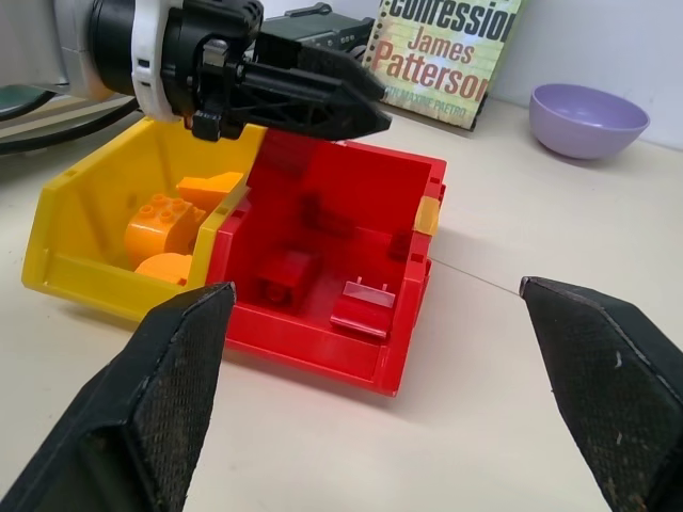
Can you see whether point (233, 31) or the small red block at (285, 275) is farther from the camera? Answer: The small red block at (285, 275).
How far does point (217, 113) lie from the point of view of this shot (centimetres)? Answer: About 19.1 centimetres.
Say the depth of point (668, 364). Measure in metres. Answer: About 0.063 metres.
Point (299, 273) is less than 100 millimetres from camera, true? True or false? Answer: False.
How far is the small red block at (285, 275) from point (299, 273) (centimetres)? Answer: About 0.9 centimetres.
